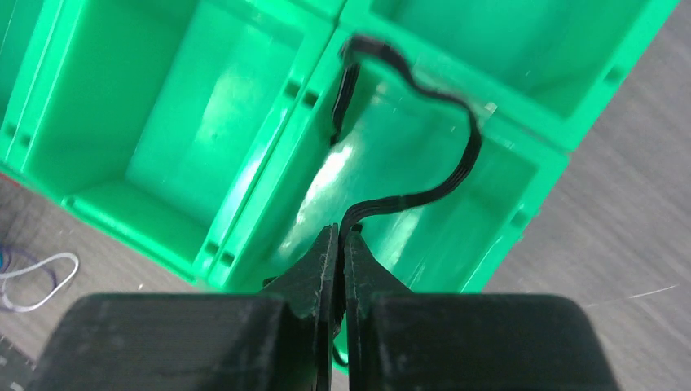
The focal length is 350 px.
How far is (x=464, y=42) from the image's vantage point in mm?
221

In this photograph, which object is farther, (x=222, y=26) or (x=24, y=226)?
(x=24, y=226)

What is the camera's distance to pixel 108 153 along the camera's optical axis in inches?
9.13

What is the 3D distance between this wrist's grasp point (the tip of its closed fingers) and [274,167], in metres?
0.05

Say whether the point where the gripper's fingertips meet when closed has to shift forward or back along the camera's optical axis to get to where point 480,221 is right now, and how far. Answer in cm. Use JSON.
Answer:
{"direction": "forward", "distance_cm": 3.8}

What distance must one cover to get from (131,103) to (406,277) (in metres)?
0.22

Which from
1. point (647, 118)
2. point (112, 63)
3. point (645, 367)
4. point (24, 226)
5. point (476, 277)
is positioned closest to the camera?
point (476, 277)

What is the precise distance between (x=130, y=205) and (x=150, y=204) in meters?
0.01

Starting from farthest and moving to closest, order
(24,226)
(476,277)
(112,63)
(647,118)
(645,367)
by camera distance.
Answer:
1. (24,226)
2. (645,367)
3. (647,118)
4. (112,63)
5. (476,277)

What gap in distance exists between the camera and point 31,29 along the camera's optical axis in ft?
0.82

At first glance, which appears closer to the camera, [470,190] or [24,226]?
[470,190]

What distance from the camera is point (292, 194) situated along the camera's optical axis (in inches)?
8.76

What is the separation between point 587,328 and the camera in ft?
0.11

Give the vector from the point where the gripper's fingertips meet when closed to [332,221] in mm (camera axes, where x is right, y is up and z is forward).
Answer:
(-7, 0, 99)

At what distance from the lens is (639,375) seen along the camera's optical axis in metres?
0.25

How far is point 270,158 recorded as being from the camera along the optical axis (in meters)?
0.17

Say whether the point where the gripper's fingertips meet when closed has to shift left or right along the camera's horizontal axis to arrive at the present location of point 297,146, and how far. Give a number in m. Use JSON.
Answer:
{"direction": "left", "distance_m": 0.020}

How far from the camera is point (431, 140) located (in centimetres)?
23.3

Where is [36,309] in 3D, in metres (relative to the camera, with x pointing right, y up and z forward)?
(-0.263, -0.095, 0.294)

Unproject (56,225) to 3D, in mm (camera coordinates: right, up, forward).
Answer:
(-232, -23, 278)

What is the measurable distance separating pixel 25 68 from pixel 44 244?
0.565ft

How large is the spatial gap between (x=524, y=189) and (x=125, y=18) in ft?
0.73

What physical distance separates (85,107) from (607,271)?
1.125 ft

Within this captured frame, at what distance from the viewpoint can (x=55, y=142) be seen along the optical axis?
19.0 cm

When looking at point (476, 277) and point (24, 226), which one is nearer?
point (476, 277)

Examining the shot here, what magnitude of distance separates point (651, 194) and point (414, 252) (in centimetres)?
15.8

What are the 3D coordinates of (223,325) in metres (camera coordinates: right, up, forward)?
(-0.011, -0.012, 0.032)
